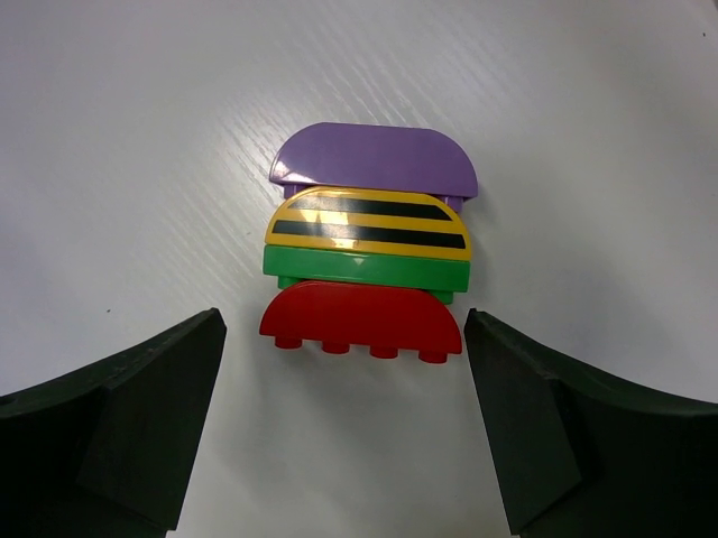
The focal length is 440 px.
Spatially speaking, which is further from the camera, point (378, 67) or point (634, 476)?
point (378, 67)

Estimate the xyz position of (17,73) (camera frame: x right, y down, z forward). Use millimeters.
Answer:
(-135, -77, 170)

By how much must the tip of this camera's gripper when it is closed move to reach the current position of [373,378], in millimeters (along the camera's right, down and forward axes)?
(10, 23, 19)

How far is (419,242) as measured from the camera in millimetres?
131

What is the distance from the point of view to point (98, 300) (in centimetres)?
17.5

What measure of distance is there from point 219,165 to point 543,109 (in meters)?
0.120

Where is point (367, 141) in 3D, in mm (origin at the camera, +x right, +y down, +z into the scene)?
(1, -38, 130)

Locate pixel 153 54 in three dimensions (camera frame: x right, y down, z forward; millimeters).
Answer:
(-80, -82, 165)

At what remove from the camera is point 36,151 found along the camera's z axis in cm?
17.2

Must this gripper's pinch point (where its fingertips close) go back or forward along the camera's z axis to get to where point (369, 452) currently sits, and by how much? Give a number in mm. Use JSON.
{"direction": "forward", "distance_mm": 21}

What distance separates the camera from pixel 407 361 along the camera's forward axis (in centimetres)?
16.6

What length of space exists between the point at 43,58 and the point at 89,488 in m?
0.168

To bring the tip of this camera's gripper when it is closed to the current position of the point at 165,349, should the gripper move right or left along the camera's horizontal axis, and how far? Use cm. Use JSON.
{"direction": "left", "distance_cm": 4.3}

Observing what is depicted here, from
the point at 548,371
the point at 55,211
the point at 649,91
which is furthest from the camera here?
the point at 55,211

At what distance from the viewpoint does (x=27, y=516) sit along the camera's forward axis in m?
0.067

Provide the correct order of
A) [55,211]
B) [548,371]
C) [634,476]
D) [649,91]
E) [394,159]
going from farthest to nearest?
[55,211], [649,91], [394,159], [548,371], [634,476]

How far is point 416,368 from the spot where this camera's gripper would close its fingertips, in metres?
0.037

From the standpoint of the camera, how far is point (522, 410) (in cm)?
10.1

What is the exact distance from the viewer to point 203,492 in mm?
178

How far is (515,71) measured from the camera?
0.154m

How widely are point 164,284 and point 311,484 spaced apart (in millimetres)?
98

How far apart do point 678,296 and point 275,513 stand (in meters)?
0.174

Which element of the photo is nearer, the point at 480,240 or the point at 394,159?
the point at 394,159

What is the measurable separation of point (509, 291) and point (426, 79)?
83mm

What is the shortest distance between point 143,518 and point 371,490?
0.316ft

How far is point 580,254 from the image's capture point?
0.517 ft

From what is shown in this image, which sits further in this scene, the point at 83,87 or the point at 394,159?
the point at 83,87
